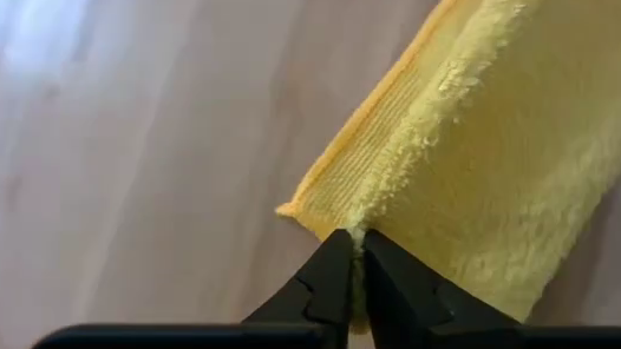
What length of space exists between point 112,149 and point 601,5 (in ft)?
0.622

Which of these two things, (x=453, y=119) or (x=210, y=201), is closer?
(x=453, y=119)

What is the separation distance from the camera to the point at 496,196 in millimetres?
119

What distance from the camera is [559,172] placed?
12.0cm

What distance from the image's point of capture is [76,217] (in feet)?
0.537

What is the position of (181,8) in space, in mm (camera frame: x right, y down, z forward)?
(-55, -71, 167)

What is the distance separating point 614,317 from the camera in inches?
4.76

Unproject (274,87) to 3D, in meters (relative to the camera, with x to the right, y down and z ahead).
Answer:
(-0.014, -0.035, 0.154)

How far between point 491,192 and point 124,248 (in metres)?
0.141

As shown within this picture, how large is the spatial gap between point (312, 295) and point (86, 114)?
14.9 centimetres

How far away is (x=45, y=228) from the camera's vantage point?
16.6cm

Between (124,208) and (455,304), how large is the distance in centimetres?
14.0

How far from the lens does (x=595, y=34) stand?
12.2 cm

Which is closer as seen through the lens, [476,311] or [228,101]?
[476,311]

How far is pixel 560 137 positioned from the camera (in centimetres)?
12.1

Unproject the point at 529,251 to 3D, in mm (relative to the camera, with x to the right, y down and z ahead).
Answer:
(70, 25, 118)

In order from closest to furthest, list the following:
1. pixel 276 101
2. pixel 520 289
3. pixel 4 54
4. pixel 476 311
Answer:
pixel 476 311 < pixel 520 289 < pixel 276 101 < pixel 4 54

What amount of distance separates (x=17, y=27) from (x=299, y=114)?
14.1 cm

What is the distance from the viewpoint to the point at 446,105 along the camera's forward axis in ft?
0.386

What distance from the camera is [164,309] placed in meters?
0.151

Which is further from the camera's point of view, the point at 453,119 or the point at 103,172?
the point at 103,172

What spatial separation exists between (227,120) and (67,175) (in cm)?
7.4

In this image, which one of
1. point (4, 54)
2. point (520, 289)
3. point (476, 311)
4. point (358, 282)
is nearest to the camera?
point (476, 311)
